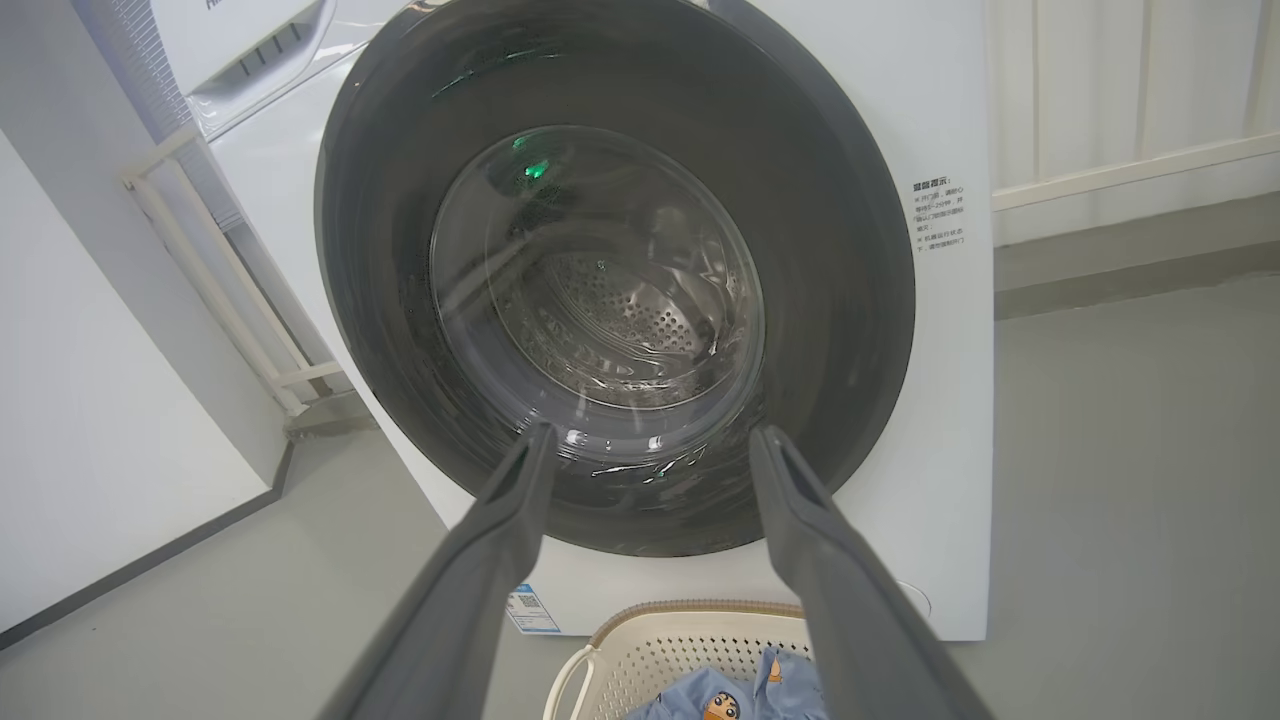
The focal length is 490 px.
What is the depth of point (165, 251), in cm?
155.8
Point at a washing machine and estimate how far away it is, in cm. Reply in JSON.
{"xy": [615, 211], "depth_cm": 39.4}
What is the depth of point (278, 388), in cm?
190.5
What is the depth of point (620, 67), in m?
0.290
